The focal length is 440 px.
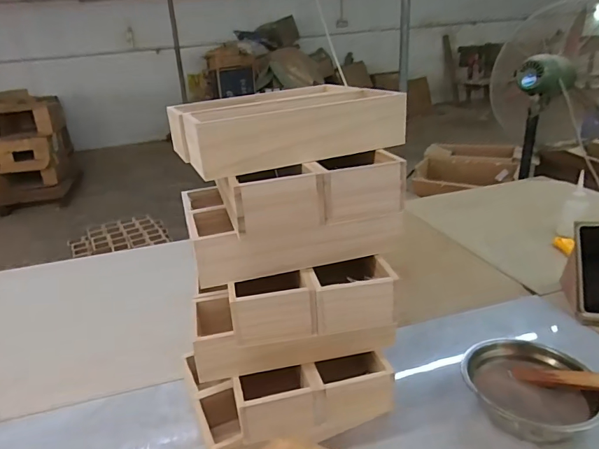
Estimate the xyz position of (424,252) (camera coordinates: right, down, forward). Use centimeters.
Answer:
(30.2, 6.7, 108.4)

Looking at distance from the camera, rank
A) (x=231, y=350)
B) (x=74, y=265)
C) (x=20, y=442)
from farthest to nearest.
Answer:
(x=74, y=265) → (x=20, y=442) → (x=231, y=350)

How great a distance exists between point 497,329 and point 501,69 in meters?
1.64

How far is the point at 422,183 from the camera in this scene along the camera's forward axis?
7.717 ft

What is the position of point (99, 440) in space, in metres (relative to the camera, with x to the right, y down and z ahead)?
(-0.302, 0.325, 0.639)

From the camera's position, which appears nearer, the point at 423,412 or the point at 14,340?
the point at 423,412

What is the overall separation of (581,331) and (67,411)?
89.9cm

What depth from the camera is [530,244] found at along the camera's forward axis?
3.591 ft

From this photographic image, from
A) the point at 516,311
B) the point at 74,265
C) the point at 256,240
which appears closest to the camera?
the point at 256,240

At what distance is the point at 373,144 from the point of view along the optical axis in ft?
1.96

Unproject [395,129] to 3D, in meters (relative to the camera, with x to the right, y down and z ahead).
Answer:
(0.125, -0.125, 0.580)

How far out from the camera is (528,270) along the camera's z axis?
1063 mm

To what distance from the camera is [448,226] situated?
1258mm

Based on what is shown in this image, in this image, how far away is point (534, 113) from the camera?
1.86m

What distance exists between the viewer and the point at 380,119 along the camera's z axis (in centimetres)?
58.9

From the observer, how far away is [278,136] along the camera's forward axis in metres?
0.58

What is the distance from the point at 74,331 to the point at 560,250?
1.21 metres

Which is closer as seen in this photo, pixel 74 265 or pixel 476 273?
pixel 476 273

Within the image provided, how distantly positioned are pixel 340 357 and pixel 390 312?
10.8 cm

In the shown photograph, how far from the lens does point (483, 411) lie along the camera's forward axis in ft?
2.16

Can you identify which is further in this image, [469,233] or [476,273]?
[469,233]

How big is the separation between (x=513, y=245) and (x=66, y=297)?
3.742 feet

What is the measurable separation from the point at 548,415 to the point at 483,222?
66.5 centimetres
